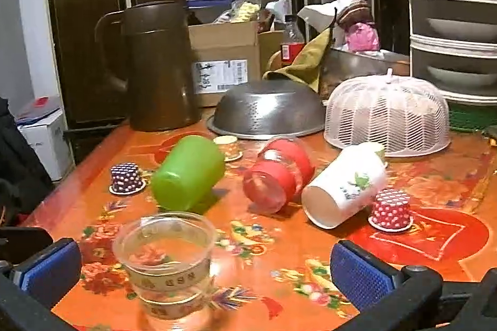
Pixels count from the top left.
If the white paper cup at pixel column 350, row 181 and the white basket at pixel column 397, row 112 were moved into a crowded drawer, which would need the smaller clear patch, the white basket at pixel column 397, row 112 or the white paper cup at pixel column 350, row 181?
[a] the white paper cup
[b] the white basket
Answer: a
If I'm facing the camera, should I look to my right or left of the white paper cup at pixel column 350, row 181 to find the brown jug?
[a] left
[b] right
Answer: b
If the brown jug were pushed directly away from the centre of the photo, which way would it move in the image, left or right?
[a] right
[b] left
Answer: b
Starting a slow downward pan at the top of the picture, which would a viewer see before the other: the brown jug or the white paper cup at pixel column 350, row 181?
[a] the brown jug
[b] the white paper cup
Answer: a
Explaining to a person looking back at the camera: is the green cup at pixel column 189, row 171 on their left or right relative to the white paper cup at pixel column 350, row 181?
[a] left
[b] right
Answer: b
